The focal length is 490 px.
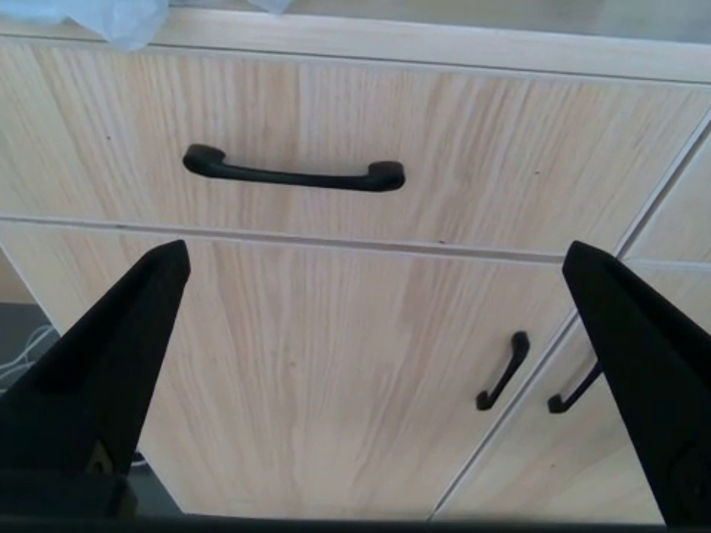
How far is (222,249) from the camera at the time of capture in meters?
0.32

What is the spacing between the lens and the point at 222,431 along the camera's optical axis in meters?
0.56

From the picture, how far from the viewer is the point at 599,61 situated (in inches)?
8.65

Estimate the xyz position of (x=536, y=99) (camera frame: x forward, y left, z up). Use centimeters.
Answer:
(23.4, -8.6, 7.8)

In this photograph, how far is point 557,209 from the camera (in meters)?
0.28

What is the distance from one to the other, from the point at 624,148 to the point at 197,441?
55.2 cm

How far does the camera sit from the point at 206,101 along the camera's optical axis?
24.2cm

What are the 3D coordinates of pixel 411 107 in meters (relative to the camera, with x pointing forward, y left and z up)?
(0.239, -0.027, 0.077)

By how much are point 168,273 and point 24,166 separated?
0.23 m

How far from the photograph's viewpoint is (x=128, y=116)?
0.25 meters

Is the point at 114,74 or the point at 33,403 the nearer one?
the point at 33,403

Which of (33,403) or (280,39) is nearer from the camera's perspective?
(33,403)

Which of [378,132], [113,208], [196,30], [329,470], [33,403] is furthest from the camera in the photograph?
[329,470]

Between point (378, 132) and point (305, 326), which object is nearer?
point (378, 132)

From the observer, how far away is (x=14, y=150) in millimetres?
272

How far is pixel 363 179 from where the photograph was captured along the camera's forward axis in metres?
0.26

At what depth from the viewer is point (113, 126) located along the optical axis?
0.26 meters

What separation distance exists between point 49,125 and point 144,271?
0.20 meters

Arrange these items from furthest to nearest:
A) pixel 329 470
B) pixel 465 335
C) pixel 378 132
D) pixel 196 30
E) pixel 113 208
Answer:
1. pixel 329 470
2. pixel 465 335
3. pixel 113 208
4. pixel 378 132
5. pixel 196 30

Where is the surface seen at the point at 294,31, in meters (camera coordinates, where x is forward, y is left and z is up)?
(0.215, 0.027, 0.102)

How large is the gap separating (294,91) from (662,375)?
198 mm

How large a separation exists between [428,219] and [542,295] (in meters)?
0.11

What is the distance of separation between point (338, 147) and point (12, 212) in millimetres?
220
